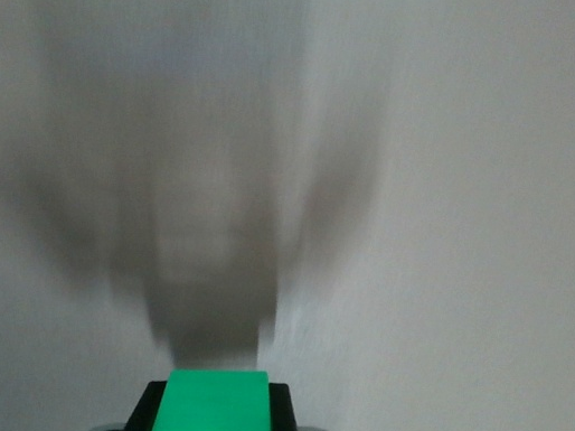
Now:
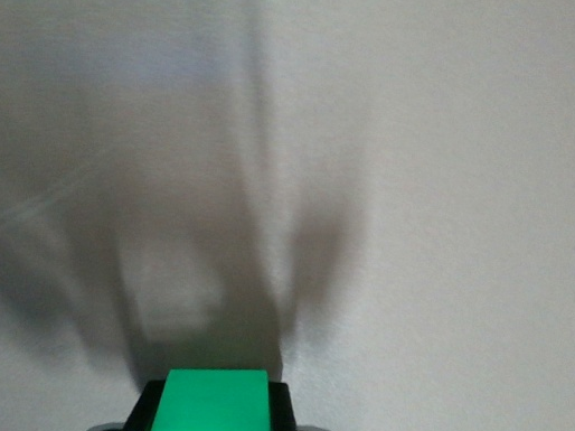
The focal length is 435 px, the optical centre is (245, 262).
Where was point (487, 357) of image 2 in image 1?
out of view
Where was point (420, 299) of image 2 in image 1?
[366, 398]
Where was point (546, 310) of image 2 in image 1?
[467, 419]
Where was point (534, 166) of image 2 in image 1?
[461, 314]
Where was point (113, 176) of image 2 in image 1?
[142, 284]
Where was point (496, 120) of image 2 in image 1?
[434, 280]
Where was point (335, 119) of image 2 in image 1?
[312, 265]
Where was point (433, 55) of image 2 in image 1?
[389, 231]
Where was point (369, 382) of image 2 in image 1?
out of view
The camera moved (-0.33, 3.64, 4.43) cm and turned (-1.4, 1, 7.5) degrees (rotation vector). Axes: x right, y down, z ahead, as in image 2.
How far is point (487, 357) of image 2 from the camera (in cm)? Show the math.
Same point in image 1: out of view, so can't triangulate
Depth ≈ 16.6 cm
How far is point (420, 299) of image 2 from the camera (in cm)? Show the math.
Same point in image 1: (366, 398)
Lens distortion: small
Without the rotation = (366, 398) rotated by (1.4, -1, -7.5) degrees = (373, 370)
Disparity in y = 370 - 299 = 71 px
Pixels from centre = 370 - 262 = 108 px
Depth = (focal length · move down - pixels from centre · move ahead) / disparity = (435 · 3.64 - 108 · 4.43) / 71 = (1583.4 - 478.44) / 71 = 1104.96 / 71 = 15.6 cm
